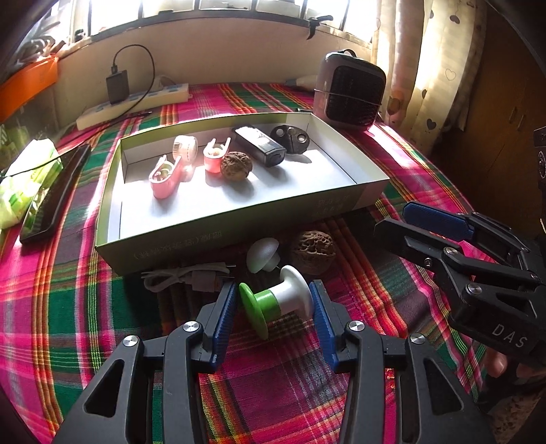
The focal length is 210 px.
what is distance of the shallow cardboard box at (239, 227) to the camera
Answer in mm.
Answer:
133 mm
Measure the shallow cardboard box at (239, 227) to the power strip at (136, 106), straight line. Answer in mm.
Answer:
375 mm
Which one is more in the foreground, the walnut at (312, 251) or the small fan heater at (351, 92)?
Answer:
The walnut
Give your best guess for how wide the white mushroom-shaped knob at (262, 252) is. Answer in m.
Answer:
0.02 m
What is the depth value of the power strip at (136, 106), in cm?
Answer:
29 cm
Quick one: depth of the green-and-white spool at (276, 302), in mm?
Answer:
103 mm
